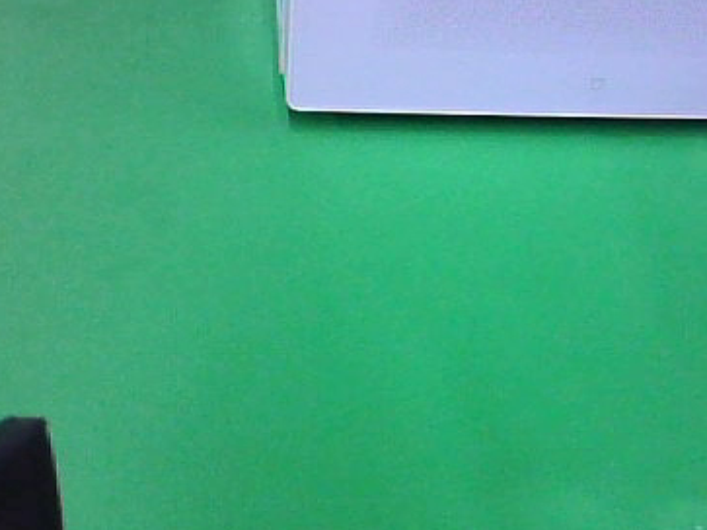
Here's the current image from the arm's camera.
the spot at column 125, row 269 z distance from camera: 438 mm
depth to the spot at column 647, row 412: 408 mm
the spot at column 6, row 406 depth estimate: 392 mm
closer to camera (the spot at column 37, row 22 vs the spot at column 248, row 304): the spot at column 248, row 304
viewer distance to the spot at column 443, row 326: 429 mm
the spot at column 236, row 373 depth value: 407 mm
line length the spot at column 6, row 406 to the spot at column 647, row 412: 262 mm
